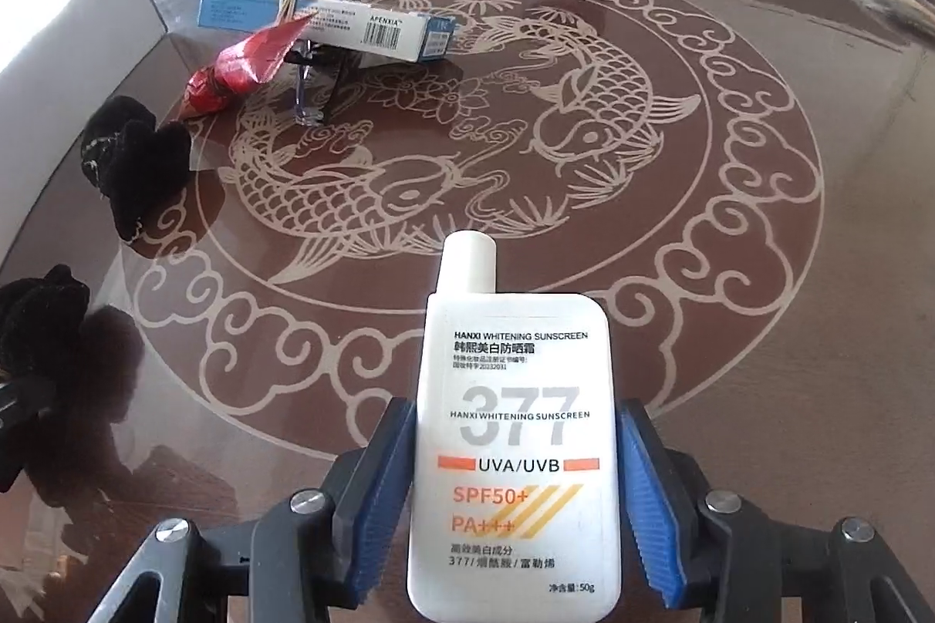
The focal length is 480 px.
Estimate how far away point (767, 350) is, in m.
0.139
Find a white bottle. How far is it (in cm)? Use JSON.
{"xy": [513, 533], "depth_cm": 9.3}
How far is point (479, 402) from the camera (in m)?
0.109
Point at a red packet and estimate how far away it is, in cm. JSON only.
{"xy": [243, 67], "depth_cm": 16.8}
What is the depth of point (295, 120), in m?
0.209
